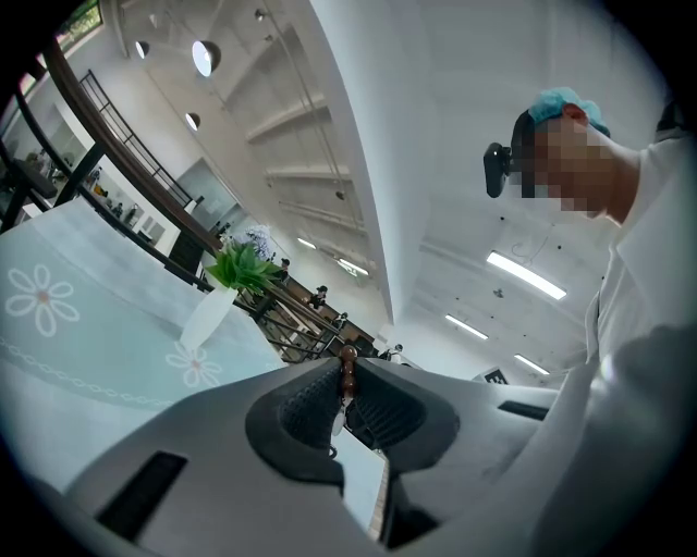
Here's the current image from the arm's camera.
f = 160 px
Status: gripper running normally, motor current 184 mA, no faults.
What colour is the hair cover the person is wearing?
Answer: Light blue
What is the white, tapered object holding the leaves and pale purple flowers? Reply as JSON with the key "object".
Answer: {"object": "vase"}
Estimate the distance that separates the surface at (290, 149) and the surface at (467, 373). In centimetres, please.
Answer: 806 centimeters.
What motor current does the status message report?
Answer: The reported motor current is 184 mA.
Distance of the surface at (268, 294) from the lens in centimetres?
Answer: 114 centimeters.
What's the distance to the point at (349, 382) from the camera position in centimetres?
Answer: 10 centimeters.
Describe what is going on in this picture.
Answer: A fisheye view from a gripper looks up past its grey and black jaws, which hold a string of brown beads. A person in a light top, a blue hair cover and a head-mounted device stands on the right, with a patterned tablecloth and a vase of plants on the left. Behind them is a large indoor space with a high white ceiling and bright lights.
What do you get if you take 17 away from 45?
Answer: Taking 17 away from 45 gives 28.
